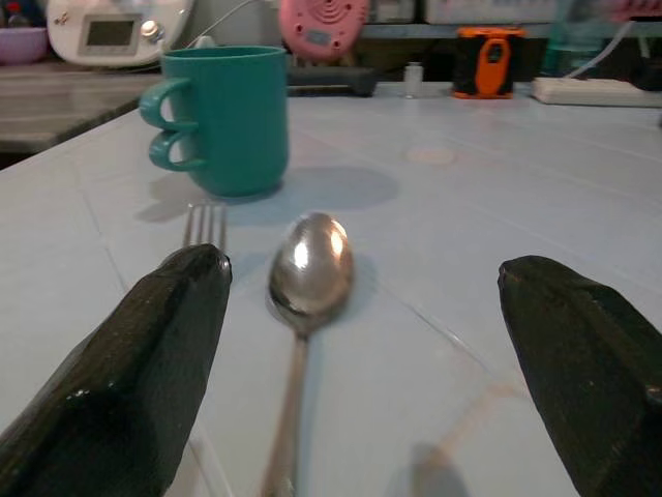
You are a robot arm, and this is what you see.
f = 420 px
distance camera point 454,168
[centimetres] About 34 cm
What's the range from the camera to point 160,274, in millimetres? About 78 mm
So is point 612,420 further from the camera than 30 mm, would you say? Yes
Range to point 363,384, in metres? About 0.16 m
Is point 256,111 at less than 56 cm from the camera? Yes
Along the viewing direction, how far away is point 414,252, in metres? About 0.23 m
